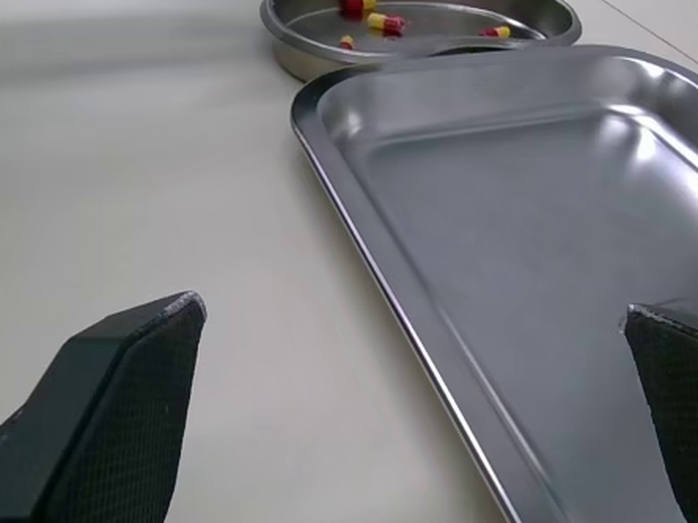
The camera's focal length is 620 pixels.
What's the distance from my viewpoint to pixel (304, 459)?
6.3 in
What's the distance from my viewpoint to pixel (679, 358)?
3.3 in
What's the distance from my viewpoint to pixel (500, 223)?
9.4 in
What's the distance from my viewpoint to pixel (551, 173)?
10.6 in
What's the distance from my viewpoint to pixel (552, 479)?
6.3 in
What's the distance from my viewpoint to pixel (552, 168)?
10.7 in
